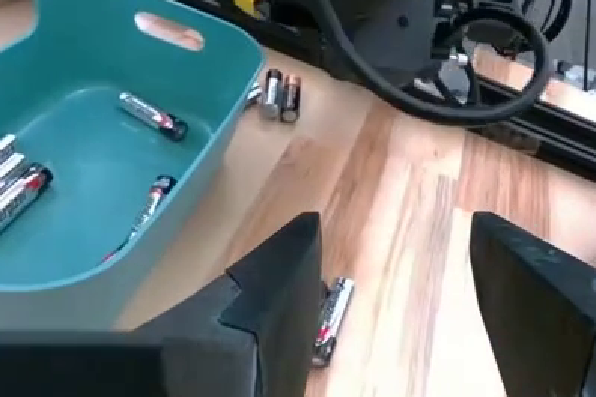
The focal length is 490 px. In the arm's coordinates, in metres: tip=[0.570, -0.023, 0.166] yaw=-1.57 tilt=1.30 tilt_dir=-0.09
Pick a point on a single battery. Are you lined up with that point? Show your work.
Single battery: at (333, 316)
Spot straight below the gripper: below the picture
Error right in the picture: about 0.025 m
Error up in the picture: about 0.074 m
Picture right, in the arm's axes = (cos(yaw), sin(yaw)) = (cos(-1.57), sin(-1.57)) = (0.001, -1.000)
Picture up, in the arm's axes = (-sin(yaw), cos(yaw)) = (1.000, 0.001)
Move = error right * picture right + error up * picture up = 0.025 * (0.001, -1.000) + 0.074 * (1.000, 0.001) = (0.074, -0.025) m
Target = tip + move = (0.570, -0.023) + (0.074, -0.025) = (0.644, -0.048) m
Length of the move = sqrt(0.074^2 + (-0.025)^2) = 0.078 m
Lined up (within 0.02 m)? 0.078 >= 0.02, so no
